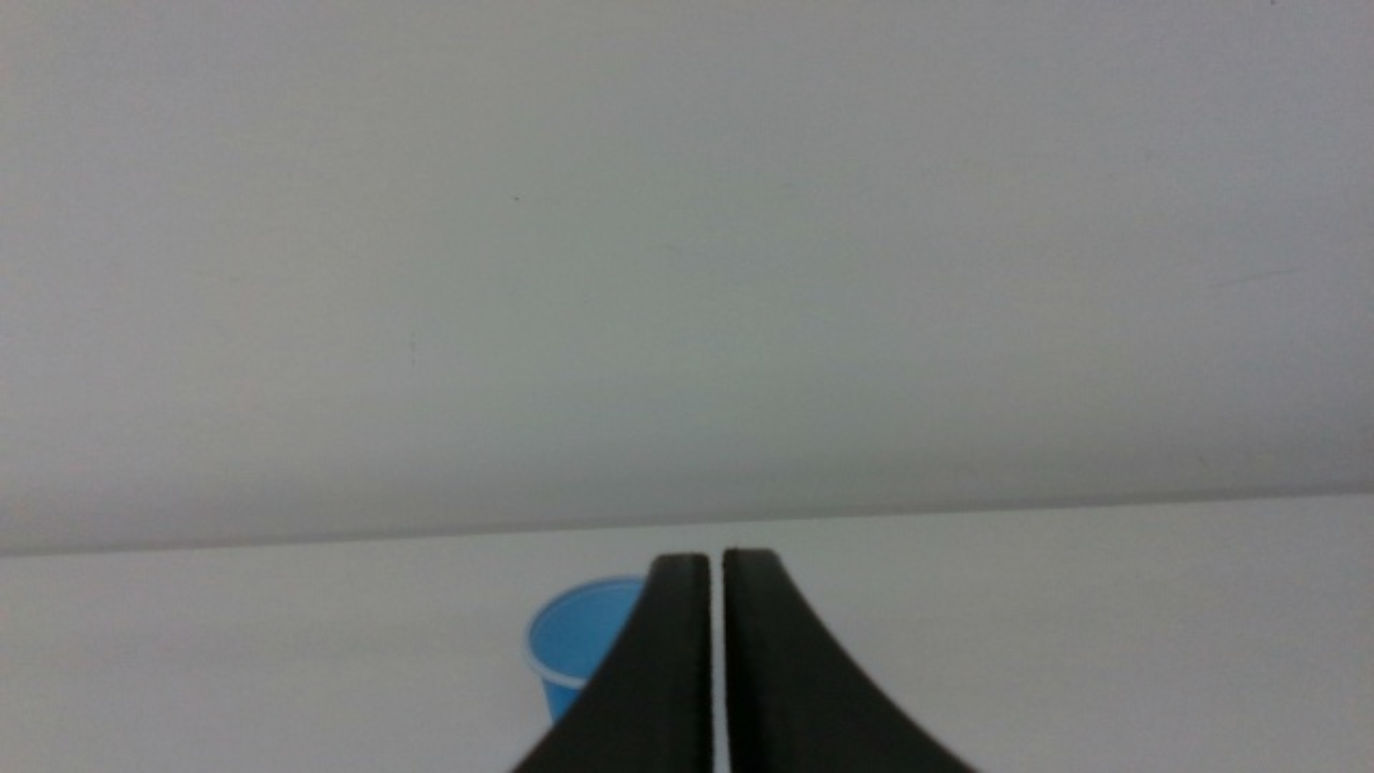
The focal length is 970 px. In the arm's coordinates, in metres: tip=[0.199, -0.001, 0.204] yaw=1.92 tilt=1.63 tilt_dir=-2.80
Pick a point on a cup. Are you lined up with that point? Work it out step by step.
Cup: at (576, 643)
Going straight down, the gripper lands: below the image
Error right in the image ≈ -0.060 m
Error up in the image ≈ 0.245 m
Image right, in the arm's axes = (cos(yaw), sin(yaw)) = (cos(1.92), sin(1.92)) = (-0.342, 0.940)
Image up, in the arm's axes = (-sin(yaw), cos(yaw)) = (-0.940, -0.342)
Move = error right × image right + error up × image up = -0.060 × (-0.342, 0.940) + 0.245 × (-0.940, -0.342) = (-0.210, -0.140) m
Goal = tip + move = (0.199, -0.001) + (-0.210, -0.140) = (-0.011, -0.141) m
Distance to move = √((-0.210)² + (-0.140)²) = 0.252 m
Lined up (within 0.02 m)? 0.252 ≥ 0.02, so no
